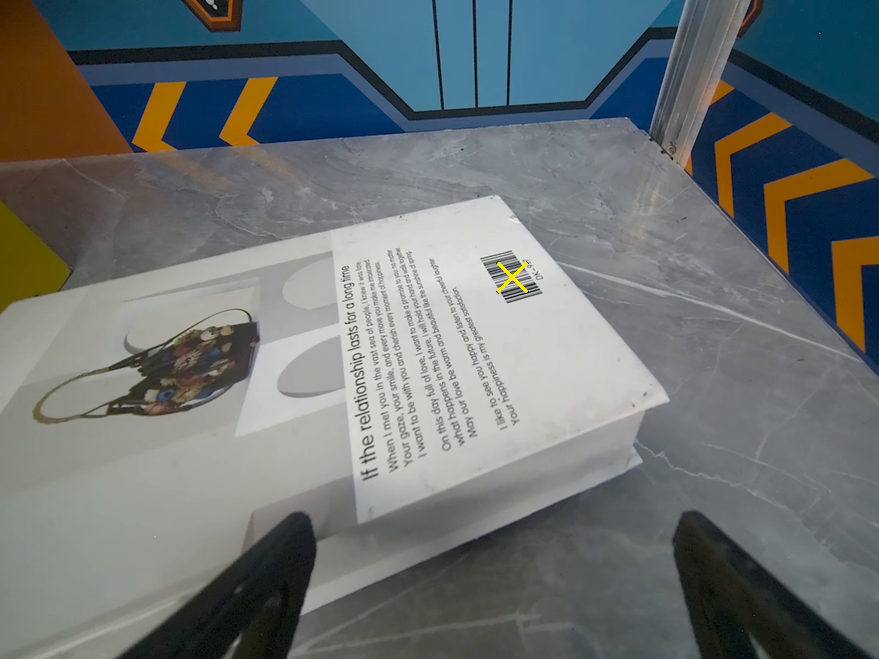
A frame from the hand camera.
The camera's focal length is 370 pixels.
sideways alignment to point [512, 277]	1.2 centimetres right
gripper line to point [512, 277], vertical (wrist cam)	2.1 centimetres up
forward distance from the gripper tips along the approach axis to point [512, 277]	11.3 centimetres
